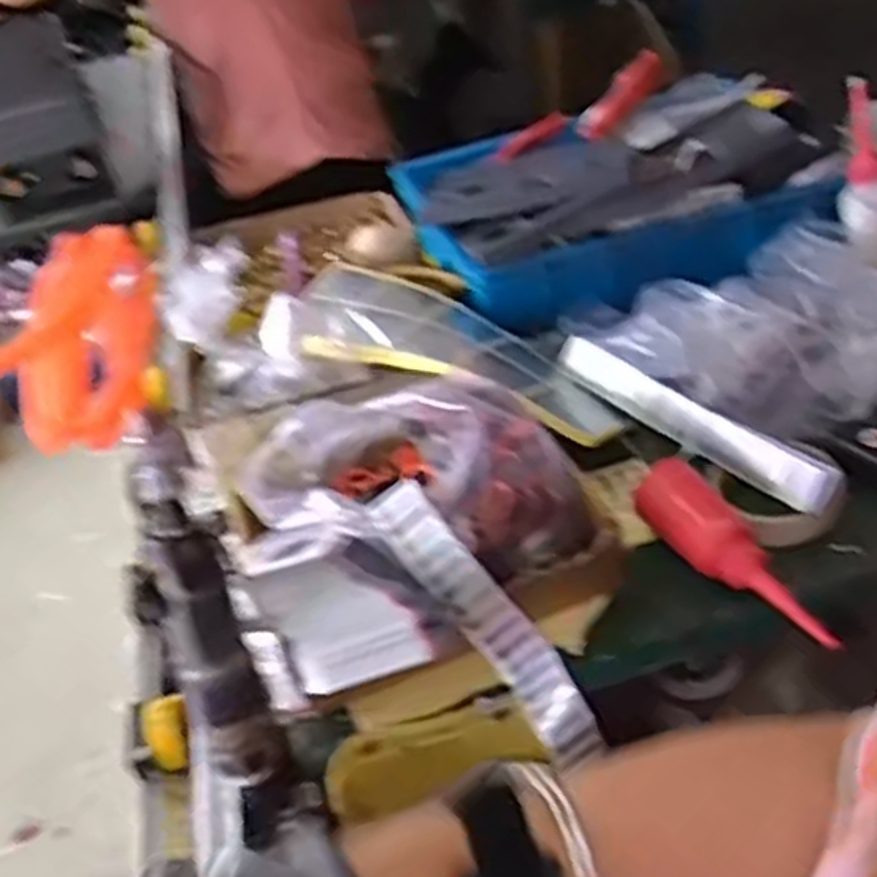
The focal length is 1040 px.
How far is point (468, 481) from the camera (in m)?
0.64
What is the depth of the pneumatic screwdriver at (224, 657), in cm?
56.5
